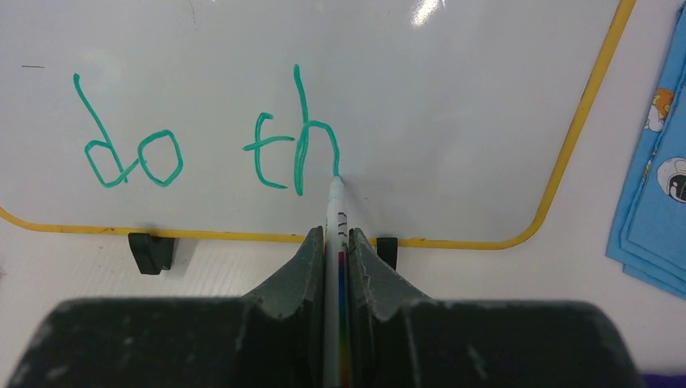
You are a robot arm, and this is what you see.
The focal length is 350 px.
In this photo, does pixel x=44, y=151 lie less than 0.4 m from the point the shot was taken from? Yes.
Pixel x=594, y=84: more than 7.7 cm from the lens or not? Yes.
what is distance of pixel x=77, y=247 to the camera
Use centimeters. I'd say 25.0 cm.
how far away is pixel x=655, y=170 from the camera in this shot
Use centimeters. 26.1 cm from the camera.
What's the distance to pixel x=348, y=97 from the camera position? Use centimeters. The camera is 17.5 cm from pixel x=348, y=97.
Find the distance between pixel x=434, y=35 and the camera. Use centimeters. Approximately 15.8 cm.
